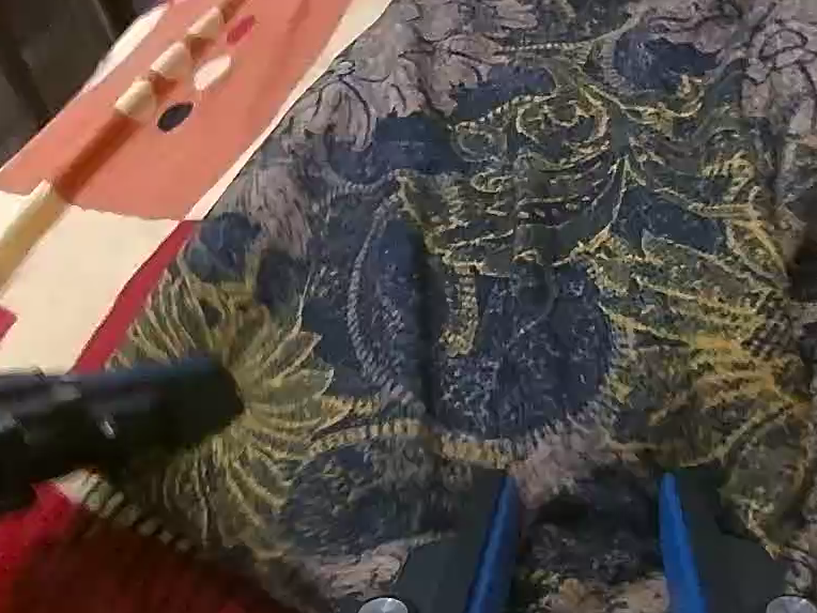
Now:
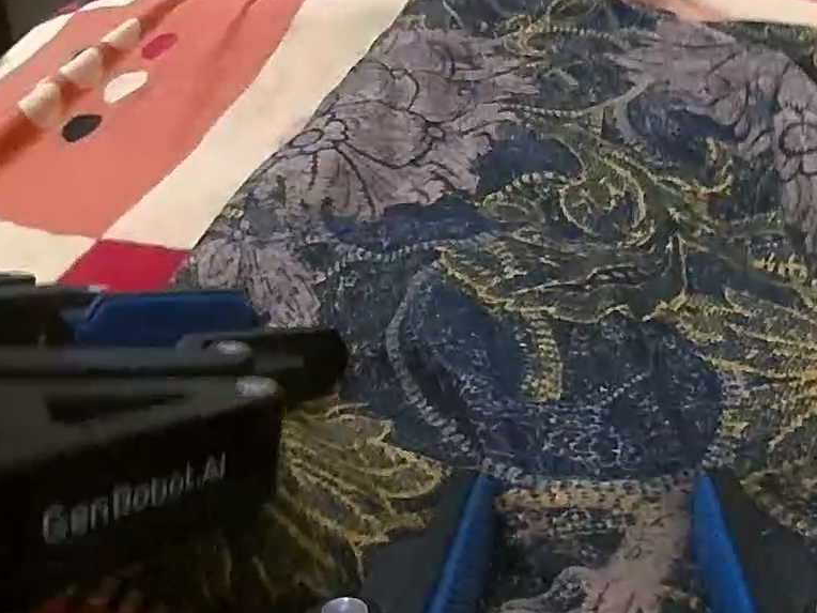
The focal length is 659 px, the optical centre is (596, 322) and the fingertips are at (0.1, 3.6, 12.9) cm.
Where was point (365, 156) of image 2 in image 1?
[366, 81]
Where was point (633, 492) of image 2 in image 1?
[506, 452]
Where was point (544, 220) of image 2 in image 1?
[504, 147]
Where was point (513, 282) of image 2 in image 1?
[455, 234]
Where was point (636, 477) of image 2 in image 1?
[509, 436]
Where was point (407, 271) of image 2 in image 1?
[376, 201]
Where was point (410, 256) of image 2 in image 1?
[382, 186]
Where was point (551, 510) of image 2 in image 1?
[440, 459]
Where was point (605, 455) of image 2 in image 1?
[493, 412]
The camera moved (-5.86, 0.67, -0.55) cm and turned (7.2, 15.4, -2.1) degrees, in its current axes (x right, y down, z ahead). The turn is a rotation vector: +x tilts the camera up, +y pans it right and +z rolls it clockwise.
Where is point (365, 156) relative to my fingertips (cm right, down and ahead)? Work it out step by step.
In image 1: (366, 81)
Lens distortion: large, but it has little effect on this depth
With the camera's turn undone = (366, 81) rotated by (-7.2, -15.4, 2.1) degrees = (165, 133)
Shift in x = 165 - 365 = -200 px
Pixels from centre = 165 - 596 = -431 px
Depth = (focal length * move right - pixels from centre * move ahead) / shift = (659 * (-5.86) - (-431) * (-0.55)) / (-200) = (-3861.74 - 237.05) / (-200) = -4098.79 / (-200) = 20.5 cm
Right of the camera: about -7.7 cm
Down from the camera: about -5.5 cm
Offset = (right, down, depth) - fingertips = (-7.7, -5.5, 20.5) - (0.1, 3.6, 12.9) = (-7.8, -9.1, 7.6) cm
Between the fingers? no
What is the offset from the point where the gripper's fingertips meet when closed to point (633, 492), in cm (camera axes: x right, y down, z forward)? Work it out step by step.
In image 1: (506, 452)
Lens distortion: small
With the camera's turn undone = (506, 452) rotated by (-7.2, -15.4, 2.1) degrees = (300, 548)
Shift in x = 300 - 633 = -333 px
Pixels from centre = 300 - 596 = -296 px
Depth = (focal length * move right - pixels from centre * move ahead) / shift = (659 * (-5.86) - (-296) * (-0.55)) / (-333) = (-3861.74 - 162.8) / (-333) = -4024.54 / (-333) = 12.1 cm
Right of the camera = (x - centre x) * depth / focal length = (633 - 596) * 12.1 / 659 = 0.7 cm
Down from the camera = (y - centre y) * depth / focal length = (492 - 322) * 12.1 / 659 = 3.1 cm
Offset = (right, down, depth) - fingertips = (0.7, 3.1, 12.1) - (0.1, 3.6, 12.9) = (0.6, -0.5, -0.8) cm
Between the fingers? yes
